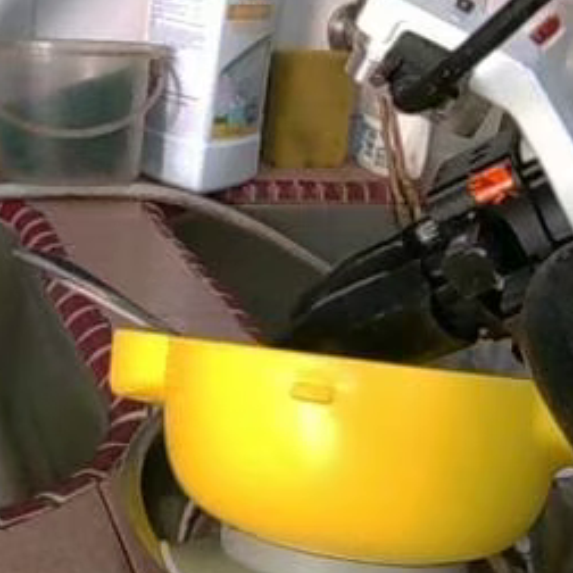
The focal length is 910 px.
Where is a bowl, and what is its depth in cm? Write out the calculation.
Location: (333, 455)
Edge pixels: (166, 435), (552, 483)
Size in pixels = sqrt((552 - 166)^2 + (483 - 435)^2) = 389 px
Actual size ≈ 9.9 cm
Depth = focal length * actual size / size in pixels = 910 * 9.9 / 389 = 23.2 cm
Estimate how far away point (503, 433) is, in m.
0.213
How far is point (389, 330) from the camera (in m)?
0.270
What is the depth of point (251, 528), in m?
0.231
